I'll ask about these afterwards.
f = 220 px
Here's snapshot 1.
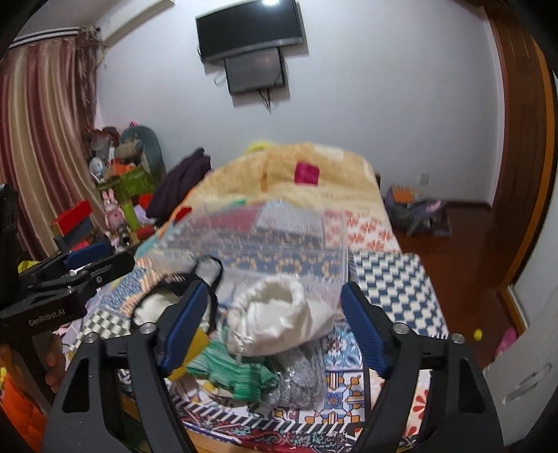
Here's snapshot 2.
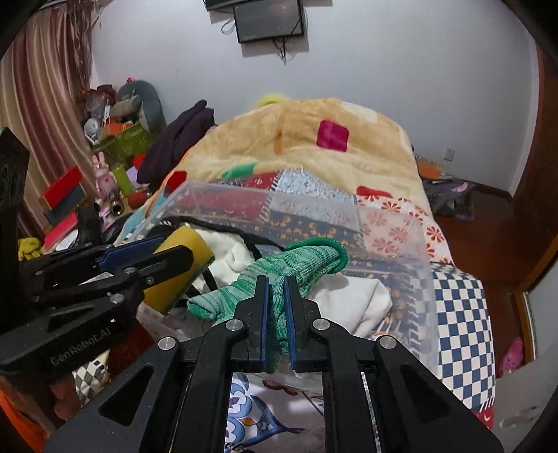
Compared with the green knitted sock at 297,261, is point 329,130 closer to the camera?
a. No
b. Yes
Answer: a
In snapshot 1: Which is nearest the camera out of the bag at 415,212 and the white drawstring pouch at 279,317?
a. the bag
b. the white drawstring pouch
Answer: b
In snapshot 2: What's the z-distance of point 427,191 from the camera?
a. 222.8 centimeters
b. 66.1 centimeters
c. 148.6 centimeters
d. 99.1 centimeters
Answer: d
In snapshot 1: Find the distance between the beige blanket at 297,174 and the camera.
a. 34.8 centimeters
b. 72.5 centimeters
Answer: b
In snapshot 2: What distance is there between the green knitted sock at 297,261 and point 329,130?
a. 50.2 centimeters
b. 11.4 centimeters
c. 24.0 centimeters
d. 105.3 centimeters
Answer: a
